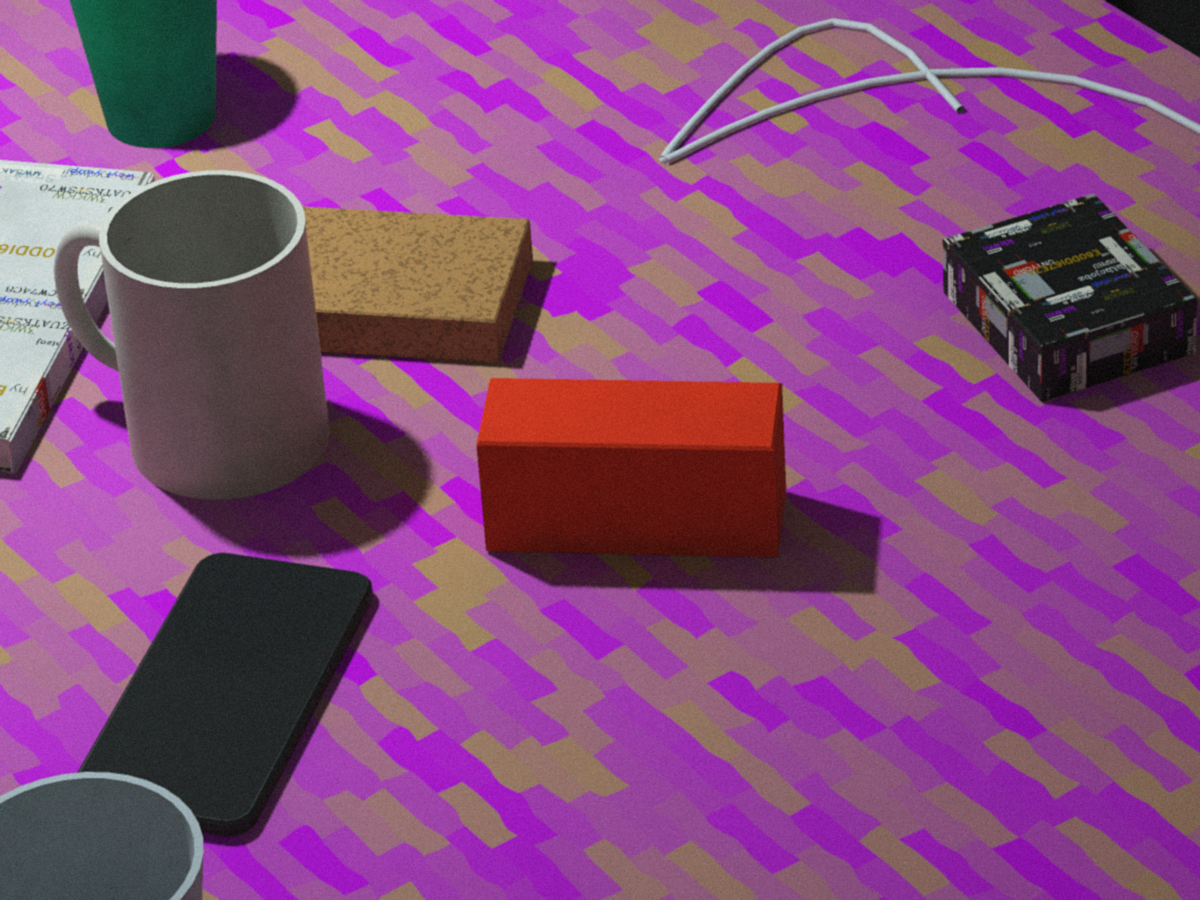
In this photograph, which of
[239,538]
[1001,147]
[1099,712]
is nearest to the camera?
[1099,712]

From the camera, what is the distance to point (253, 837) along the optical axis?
1.66 metres

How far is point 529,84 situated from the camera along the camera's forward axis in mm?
2054

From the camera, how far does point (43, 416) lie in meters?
1.87

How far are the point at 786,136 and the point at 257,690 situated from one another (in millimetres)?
434

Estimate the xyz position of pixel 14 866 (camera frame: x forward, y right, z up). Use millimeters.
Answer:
(1537, -201, -143)

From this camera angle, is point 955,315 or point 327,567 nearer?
point 327,567

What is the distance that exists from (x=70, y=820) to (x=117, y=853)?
0.02m

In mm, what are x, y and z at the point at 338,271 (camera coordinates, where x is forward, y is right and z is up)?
(1904, -111, 76)

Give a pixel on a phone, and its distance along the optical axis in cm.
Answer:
[232, 684], 171.4 cm

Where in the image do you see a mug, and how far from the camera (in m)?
(207, 344), 1.772 m

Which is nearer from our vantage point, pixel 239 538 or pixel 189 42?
pixel 239 538

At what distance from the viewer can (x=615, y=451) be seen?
5.721 feet

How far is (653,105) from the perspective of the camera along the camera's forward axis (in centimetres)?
203.4

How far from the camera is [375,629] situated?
174.8cm

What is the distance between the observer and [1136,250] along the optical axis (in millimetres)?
1872

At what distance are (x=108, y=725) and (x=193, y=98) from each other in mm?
414

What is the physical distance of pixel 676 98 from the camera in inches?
80.22

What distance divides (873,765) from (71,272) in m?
0.41
